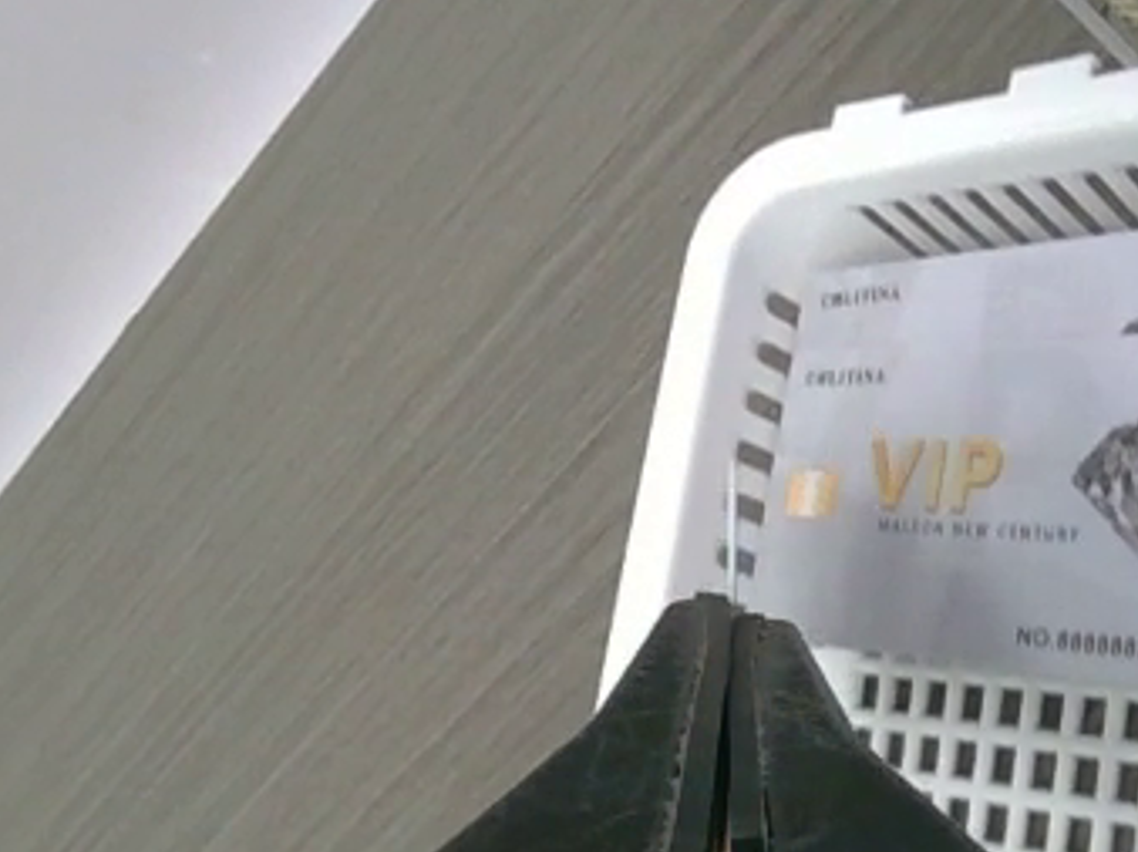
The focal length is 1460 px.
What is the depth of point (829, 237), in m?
0.26
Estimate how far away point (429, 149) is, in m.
0.40
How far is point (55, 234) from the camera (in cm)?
48.3
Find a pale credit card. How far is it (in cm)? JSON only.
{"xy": [978, 449], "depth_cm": 24.0}
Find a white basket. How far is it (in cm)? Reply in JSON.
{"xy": [1085, 776], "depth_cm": 23.4}
